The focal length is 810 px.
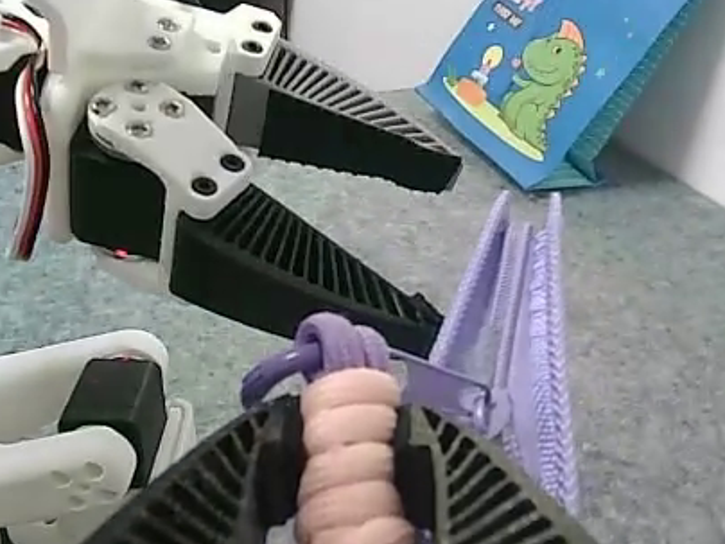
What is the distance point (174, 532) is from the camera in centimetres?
9.4

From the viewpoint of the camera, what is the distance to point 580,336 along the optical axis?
0.500 meters

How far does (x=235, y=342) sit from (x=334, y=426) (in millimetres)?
374

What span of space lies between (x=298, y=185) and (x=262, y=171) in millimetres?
38

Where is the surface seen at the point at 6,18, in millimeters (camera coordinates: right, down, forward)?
(-80, -57, 188)

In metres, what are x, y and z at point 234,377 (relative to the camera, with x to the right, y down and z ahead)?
(-0.071, 0.059, 0.454)

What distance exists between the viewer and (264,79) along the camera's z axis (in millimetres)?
215

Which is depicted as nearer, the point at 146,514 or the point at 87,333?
the point at 146,514

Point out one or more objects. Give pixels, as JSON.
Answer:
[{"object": "pink-and-purple braided zip cord", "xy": [349, 521]}]

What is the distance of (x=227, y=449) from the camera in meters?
0.110

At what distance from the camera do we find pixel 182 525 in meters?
0.095

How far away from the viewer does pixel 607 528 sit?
378 millimetres

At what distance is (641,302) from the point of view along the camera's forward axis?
1.749ft

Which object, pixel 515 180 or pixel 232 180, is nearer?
pixel 232 180

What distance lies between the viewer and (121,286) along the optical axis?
0.525 m

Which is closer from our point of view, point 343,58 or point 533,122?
point 533,122

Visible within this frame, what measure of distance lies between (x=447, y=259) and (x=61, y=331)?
0.826ft

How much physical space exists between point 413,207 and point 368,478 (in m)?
0.517
